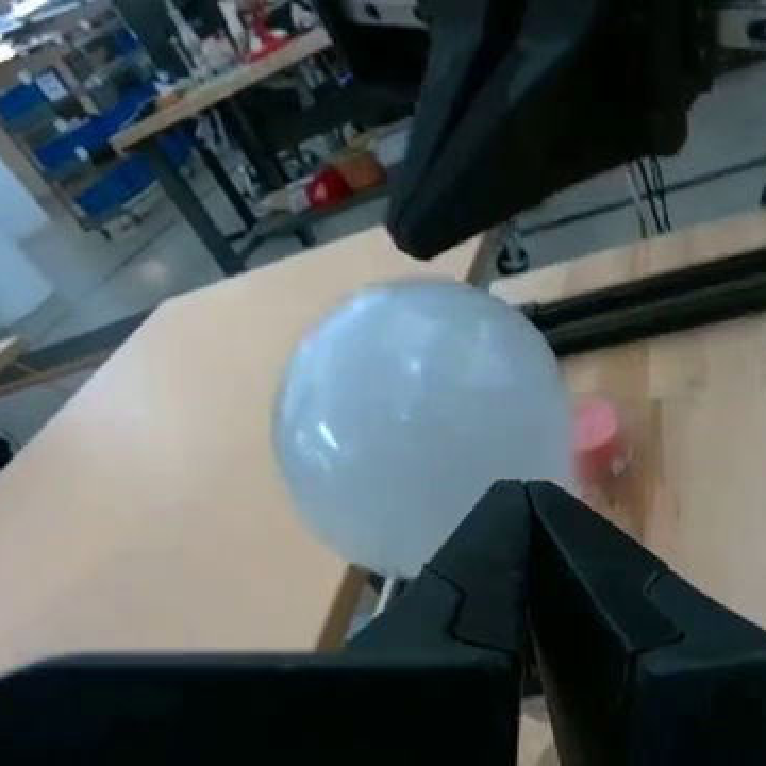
The separation between the fingertips and the lightbulb at [424, 413] measures 0.023 m.
